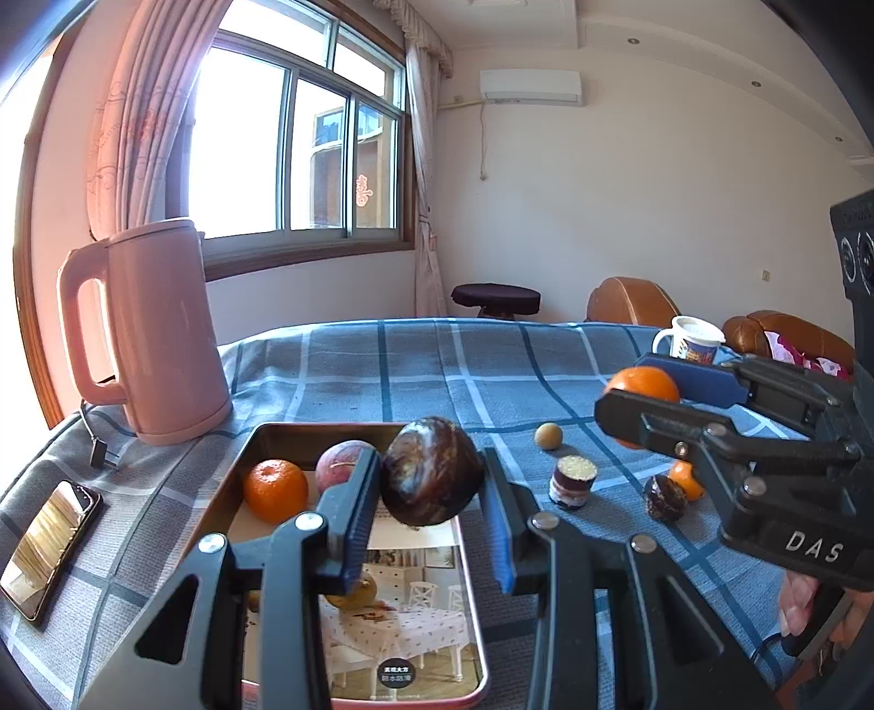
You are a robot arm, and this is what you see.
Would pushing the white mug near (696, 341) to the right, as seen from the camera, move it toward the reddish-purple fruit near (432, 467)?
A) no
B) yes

A

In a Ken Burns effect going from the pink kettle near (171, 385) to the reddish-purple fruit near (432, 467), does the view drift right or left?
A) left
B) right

B

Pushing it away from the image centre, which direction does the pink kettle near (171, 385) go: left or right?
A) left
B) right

A

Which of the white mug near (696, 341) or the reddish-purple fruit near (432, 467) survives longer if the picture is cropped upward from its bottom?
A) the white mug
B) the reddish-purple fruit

A

